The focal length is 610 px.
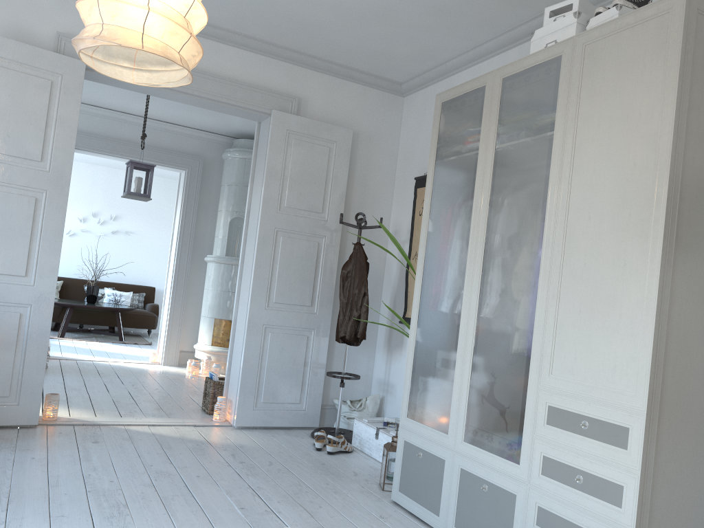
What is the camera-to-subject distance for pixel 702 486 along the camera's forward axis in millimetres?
2101

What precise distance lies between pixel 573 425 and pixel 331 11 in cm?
291

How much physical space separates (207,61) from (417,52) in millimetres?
1497

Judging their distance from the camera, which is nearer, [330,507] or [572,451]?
[572,451]

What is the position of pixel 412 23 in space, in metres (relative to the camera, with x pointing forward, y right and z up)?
(3.88, 0.39, 1.60)

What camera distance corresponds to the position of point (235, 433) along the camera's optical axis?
4.28 metres

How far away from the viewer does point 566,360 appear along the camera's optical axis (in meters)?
2.28

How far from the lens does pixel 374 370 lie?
4.99 metres

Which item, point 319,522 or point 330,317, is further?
point 330,317

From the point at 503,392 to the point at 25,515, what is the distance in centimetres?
333

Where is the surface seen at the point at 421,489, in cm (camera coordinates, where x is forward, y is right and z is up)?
(298, 34, -105)

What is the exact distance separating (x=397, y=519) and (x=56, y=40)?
11.5ft

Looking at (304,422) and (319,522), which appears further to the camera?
(304,422)

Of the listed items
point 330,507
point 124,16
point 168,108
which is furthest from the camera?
point 168,108

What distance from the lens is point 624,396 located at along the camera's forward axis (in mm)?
2032

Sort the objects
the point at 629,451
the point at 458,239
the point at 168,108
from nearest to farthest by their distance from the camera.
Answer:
the point at 629,451 < the point at 458,239 < the point at 168,108

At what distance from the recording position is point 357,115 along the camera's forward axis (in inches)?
193

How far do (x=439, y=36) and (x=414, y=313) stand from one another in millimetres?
1970

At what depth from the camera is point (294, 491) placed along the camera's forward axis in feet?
10.4

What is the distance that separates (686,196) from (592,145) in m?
0.40

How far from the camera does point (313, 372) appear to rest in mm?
4666

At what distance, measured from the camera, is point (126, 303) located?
10173 millimetres

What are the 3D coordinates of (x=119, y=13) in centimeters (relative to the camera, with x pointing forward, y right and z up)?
(153, -58, 66)
